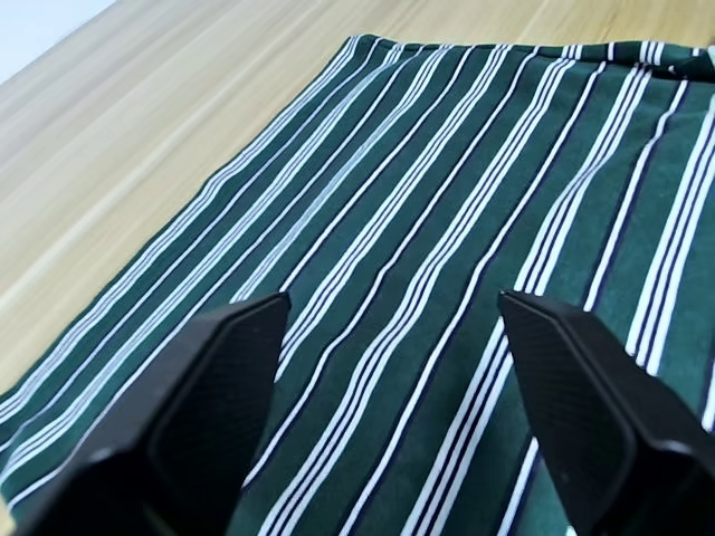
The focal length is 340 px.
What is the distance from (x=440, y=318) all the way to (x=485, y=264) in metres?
0.030

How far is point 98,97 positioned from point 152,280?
0.275 meters

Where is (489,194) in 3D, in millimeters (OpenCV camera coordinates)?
(57, -42, 155)

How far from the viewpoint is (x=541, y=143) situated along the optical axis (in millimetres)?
162

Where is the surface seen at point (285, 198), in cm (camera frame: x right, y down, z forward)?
(-4.7, -5.1, 19.6)

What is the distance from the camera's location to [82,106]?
33.2cm

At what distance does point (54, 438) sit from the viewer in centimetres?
15.0

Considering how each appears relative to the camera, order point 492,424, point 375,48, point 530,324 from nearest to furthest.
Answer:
point 530,324, point 492,424, point 375,48

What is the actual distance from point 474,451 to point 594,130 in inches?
6.02

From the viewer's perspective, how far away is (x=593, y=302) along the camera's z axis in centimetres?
11.8

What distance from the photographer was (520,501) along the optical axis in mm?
95

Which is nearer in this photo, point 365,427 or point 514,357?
point 514,357

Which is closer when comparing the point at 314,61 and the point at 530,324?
the point at 530,324

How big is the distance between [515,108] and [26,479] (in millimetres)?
287

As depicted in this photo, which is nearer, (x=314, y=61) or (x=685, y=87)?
(x=685, y=87)

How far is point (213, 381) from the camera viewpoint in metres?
0.060

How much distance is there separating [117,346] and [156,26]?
0.425 m

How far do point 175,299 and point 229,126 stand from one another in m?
0.143

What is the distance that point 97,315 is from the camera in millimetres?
183

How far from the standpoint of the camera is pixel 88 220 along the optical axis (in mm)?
231

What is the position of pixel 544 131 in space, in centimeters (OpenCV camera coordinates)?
(8.7, -7.6, 16.6)

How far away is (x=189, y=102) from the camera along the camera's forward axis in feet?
0.932

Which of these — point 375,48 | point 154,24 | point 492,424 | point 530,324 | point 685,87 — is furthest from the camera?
point 154,24
